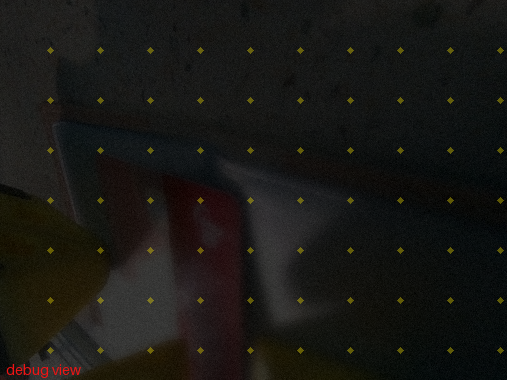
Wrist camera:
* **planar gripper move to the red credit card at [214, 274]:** Left by 2 mm, up by 21 mm
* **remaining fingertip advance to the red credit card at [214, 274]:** 6 mm
